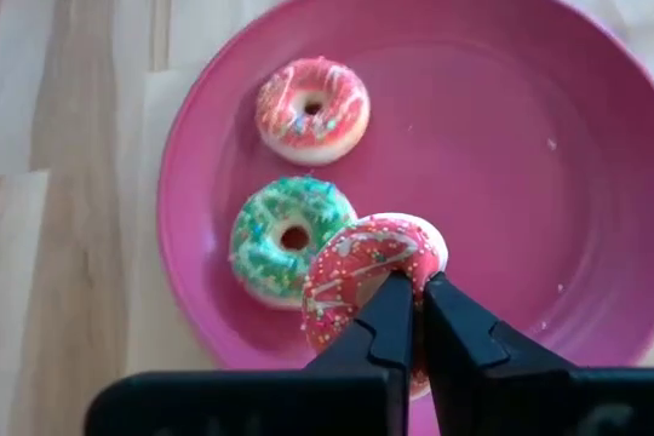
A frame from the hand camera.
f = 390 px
Q: Looking at the pink-frosted donut at [314, 97], how wide is it (cm)?
A: 4.8 cm.
Q: For this photo, is the green-frosted donut at [299, 205] or the pink-frosted donut at [314, 97] closer to the camera?
A: The green-frosted donut.
